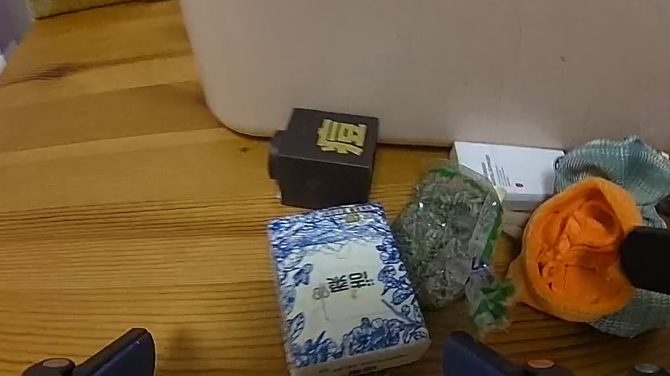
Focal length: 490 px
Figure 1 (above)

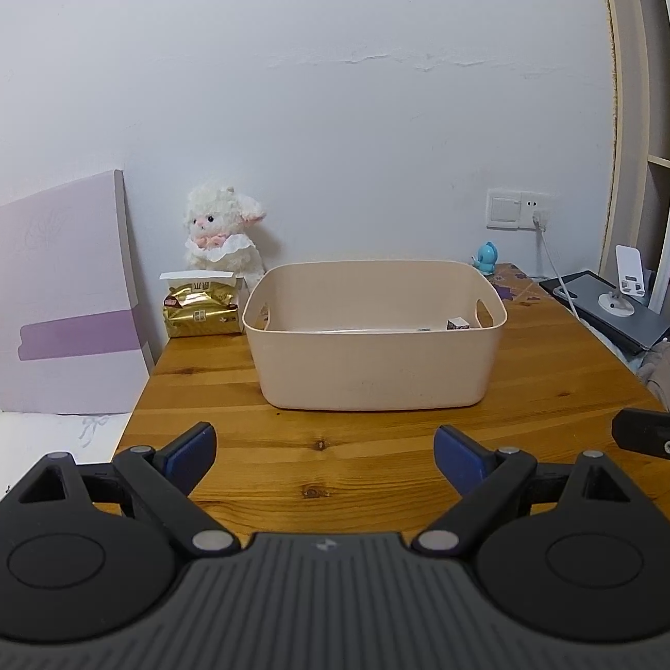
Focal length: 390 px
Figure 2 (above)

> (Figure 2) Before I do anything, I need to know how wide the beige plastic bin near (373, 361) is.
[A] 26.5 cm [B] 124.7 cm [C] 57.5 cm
[A] 26.5 cm
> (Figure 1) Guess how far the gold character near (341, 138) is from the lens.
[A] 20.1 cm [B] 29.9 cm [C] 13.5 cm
[A] 20.1 cm
